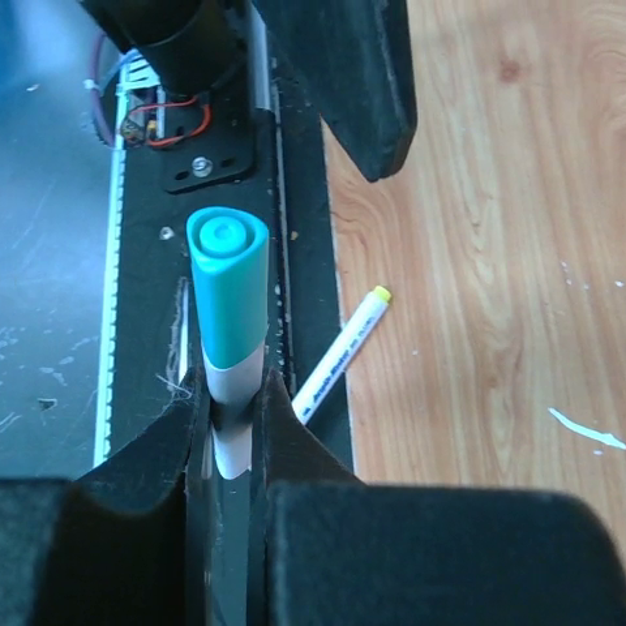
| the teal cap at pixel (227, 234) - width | 1.1 centimetres |
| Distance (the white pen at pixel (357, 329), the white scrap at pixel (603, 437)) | 12.4 centimetres |
